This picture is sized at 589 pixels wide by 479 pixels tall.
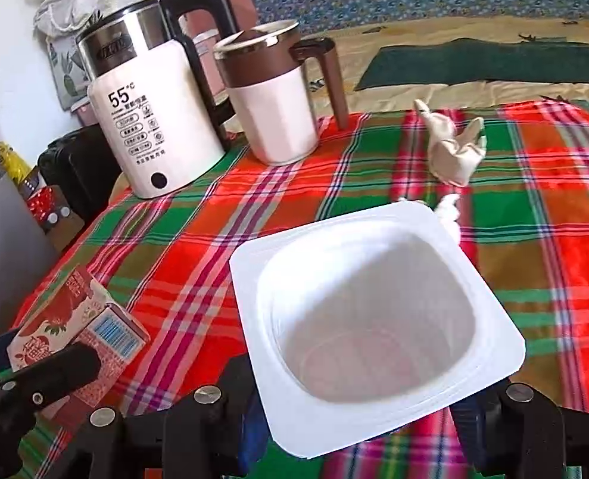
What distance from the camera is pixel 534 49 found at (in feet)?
2.40

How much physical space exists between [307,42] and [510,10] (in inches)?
46.88

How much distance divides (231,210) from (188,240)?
49mm

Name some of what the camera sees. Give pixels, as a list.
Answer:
- empty white plastic cup [374, 327]

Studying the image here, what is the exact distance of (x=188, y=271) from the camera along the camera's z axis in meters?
0.28

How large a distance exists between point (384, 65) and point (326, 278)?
87.8cm

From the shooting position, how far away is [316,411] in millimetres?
71

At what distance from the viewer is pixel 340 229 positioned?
0.347 feet

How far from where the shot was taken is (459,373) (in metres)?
0.07

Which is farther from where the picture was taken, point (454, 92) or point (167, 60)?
point (454, 92)

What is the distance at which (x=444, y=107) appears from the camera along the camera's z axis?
55.0 cm

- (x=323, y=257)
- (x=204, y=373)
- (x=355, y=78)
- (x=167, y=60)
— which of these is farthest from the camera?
(x=355, y=78)

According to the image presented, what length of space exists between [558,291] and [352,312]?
132mm

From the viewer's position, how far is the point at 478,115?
1.104 ft

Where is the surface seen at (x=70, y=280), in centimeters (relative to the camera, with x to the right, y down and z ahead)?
(-12.4, 2.2, 17.3)

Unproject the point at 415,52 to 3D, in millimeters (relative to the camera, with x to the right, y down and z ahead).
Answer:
(317, -521, 882)

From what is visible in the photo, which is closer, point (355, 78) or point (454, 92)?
point (454, 92)

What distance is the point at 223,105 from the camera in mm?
421
